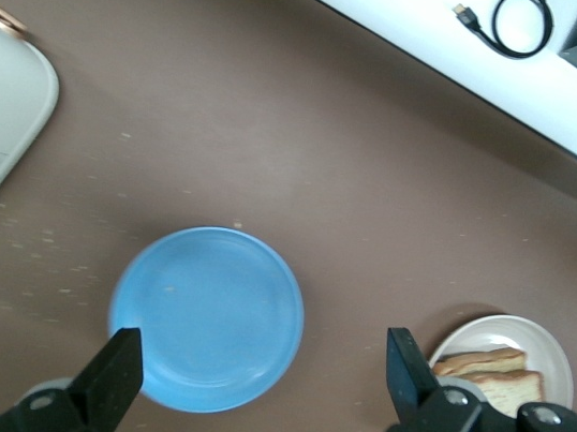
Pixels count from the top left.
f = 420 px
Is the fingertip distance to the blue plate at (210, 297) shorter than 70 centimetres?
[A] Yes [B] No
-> A
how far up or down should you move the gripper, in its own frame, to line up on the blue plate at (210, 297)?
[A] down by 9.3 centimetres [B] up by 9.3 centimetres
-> A
